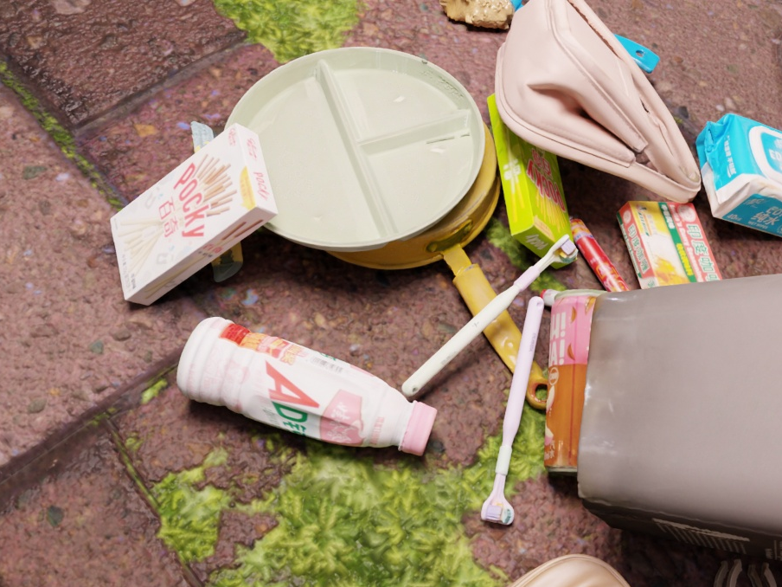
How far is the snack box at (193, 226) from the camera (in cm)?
65.5
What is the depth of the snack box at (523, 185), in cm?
73.8
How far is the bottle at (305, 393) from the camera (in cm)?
62.8
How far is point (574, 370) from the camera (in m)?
0.620
